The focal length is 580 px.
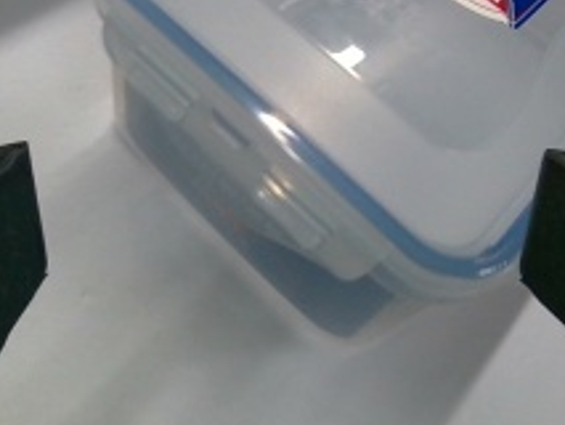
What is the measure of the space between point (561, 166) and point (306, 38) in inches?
2.70

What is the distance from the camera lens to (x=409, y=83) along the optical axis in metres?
0.139

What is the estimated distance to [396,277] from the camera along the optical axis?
123mm

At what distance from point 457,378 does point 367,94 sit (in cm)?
9.4

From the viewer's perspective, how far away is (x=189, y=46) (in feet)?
0.423

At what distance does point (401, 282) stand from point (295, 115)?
0.042 m

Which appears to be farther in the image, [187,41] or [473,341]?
[473,341]

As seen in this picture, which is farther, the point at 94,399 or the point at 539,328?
the point at 539,328

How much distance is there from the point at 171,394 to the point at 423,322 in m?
0.080

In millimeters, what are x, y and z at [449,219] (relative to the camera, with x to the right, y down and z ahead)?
(36, 1, 126)

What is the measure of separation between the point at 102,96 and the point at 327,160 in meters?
0.105

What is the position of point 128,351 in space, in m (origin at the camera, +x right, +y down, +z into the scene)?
(-0.042, 0.038, 0.156)

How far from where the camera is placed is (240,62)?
0.130m

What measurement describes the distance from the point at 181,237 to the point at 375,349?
0.220 feet

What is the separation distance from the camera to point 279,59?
133mm

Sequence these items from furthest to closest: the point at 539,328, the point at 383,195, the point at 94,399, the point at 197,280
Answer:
the point at 539,328 > the point at 197,280 > the point at 94,399 > the point at 383,195

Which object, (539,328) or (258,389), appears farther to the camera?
(539,328)

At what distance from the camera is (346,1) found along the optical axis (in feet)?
0.482

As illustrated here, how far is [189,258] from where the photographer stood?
0.570 ft

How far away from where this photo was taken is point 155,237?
0.572 ft

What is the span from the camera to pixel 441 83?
0.466 ft

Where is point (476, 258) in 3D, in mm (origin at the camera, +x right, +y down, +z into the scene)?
(40, 10, 123)

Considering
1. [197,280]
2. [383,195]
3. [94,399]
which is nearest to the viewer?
[383,195]
